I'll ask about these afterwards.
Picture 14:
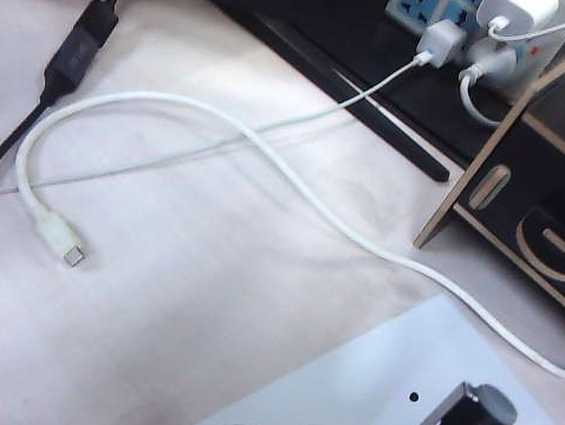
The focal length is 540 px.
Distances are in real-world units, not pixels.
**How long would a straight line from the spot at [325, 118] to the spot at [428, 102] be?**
Roughly 94 mm

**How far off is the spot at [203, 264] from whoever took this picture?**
Roughly 280 mm

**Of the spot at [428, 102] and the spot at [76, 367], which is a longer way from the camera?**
The spot at [428, 102]

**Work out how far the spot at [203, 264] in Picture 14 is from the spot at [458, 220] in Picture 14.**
Roughly 171 mm

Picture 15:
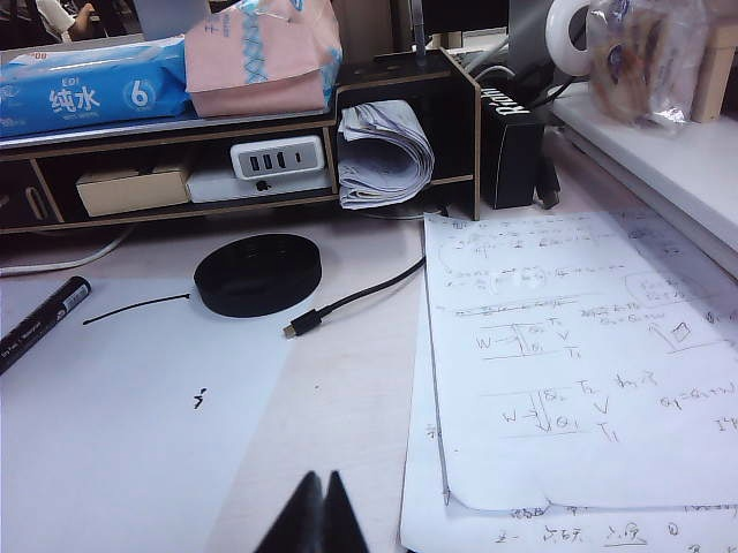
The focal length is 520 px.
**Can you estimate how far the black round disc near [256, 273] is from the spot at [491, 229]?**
Roughly 207 mm

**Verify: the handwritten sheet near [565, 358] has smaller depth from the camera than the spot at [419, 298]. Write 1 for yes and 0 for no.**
1

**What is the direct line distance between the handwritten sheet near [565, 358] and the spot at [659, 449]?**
Roughly 73 mm

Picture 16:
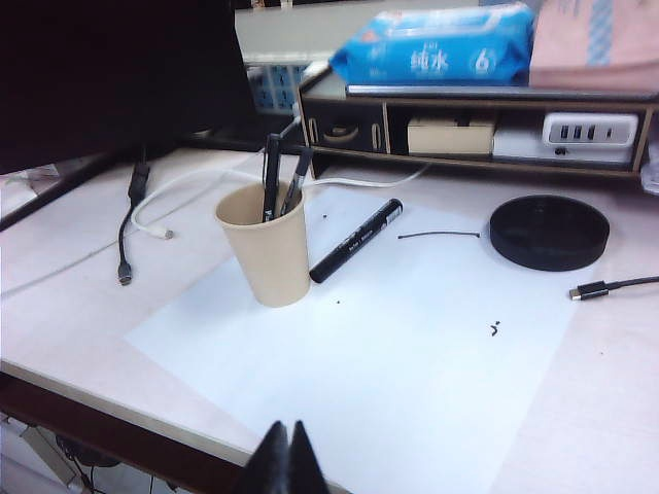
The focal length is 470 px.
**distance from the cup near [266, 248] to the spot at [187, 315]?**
Roughly 112 mm

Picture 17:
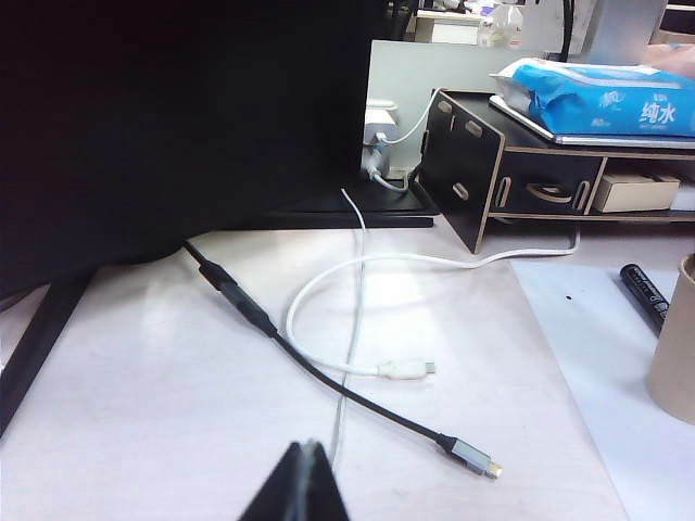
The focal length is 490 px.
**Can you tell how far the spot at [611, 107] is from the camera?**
Roughly 447 mm

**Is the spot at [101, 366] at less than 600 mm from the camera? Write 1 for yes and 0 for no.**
1

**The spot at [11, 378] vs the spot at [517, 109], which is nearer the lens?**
The spot at [11, 378]

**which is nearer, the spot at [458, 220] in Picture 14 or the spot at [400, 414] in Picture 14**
The spot at [400, 414] in Picture 14

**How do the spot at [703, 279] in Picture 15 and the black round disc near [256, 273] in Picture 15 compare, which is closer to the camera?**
The spot at [703, 279] in Picture 15

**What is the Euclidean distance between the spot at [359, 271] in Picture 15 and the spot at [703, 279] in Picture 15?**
Roughly 250 mm

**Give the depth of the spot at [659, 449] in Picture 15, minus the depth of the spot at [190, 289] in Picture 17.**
-148 mm

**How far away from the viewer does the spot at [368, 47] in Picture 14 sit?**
Roughly 453 mm

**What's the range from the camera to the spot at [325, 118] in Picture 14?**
Roughly 386 mm

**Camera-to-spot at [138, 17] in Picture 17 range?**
Roughly 283 mm

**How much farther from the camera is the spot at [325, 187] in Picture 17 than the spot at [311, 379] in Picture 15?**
149 mm

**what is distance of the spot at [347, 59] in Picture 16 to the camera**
Roughly 503 mm

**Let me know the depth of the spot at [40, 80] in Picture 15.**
Roughly 416 mm

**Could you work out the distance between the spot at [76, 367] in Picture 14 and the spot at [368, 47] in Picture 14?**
Roughly 341 mm

